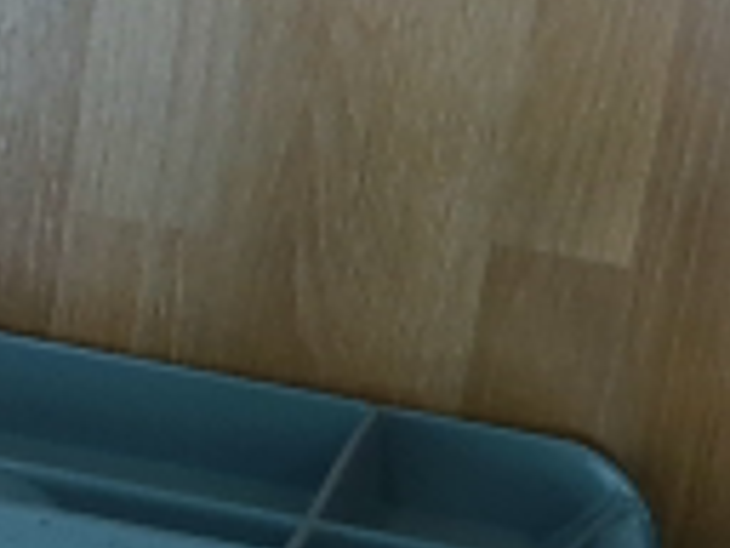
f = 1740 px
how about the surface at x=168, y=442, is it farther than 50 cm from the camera nope
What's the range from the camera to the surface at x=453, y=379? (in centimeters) 34.0 cm
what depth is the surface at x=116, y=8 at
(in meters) 0.339 m
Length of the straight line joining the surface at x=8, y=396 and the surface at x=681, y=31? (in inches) 5.7 in
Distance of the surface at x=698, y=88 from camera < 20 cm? nope
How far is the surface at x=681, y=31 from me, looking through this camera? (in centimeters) 32.7 cm
